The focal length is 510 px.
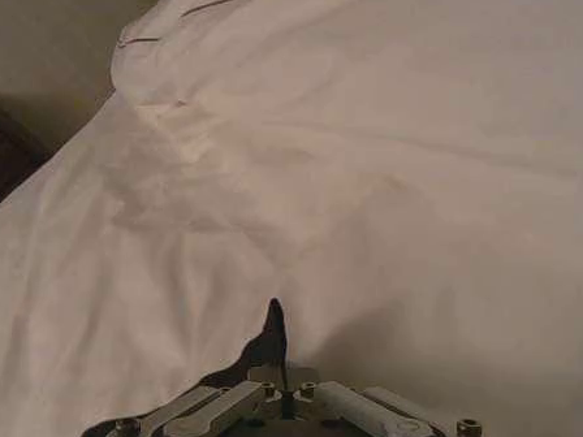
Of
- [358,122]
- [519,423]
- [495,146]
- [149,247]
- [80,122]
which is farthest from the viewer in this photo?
[80,122]

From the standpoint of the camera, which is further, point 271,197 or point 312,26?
point 271,197

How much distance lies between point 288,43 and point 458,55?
0.158 metres

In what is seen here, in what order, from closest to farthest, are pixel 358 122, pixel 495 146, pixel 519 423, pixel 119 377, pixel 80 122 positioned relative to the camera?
pixel 519 423 → pixel 495 146 → pixel 358 122 → pixel 119 377 → pixel 80 122

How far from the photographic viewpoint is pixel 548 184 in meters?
0.199

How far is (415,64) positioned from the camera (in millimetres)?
256

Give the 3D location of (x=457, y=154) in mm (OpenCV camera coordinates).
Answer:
(73, -28, 234)

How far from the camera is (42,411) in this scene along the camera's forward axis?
40.5 cm

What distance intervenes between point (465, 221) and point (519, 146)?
50mm

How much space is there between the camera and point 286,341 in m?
0.278

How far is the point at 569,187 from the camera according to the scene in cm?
19.1

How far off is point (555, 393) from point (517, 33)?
0.140 metres

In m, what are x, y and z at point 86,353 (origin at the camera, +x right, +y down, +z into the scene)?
(-0.177, 0.116, 0.420)

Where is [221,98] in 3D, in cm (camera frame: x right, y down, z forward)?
(-7.2, -12.3, 53.0)

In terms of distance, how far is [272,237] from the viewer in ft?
1.279

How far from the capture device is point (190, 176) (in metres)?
0.592

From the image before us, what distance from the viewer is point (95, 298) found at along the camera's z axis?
47.0cm

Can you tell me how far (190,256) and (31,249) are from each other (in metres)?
0.391

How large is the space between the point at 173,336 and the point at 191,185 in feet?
0.799

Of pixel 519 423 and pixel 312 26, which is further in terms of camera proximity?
pixel 312 26

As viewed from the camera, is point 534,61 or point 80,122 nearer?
point 534,61

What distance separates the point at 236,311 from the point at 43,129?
312.2cm

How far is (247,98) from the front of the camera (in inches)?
17.97
